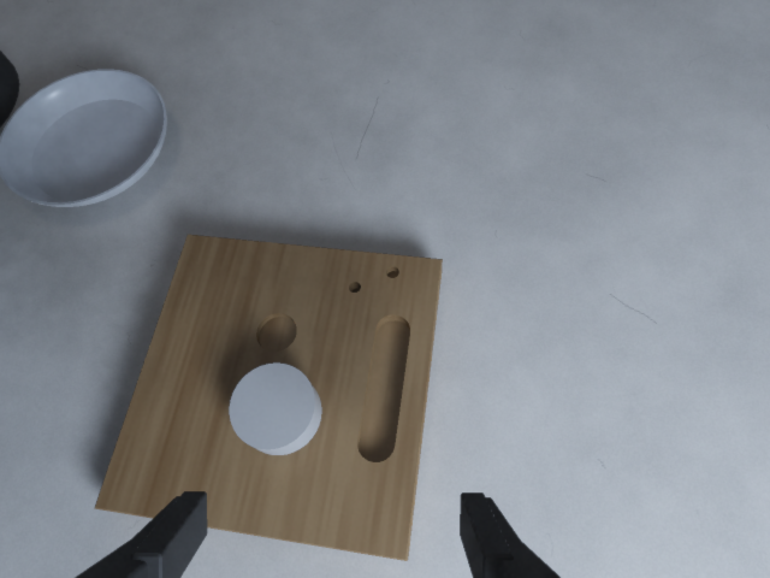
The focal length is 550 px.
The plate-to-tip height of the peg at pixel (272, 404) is 14mm.
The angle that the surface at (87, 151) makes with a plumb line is 90 degrees.
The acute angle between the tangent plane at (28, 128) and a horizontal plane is 52 degrees.
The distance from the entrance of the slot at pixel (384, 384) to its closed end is 6mm.
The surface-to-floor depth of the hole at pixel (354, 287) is 7mm.
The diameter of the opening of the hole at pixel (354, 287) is 5mm.
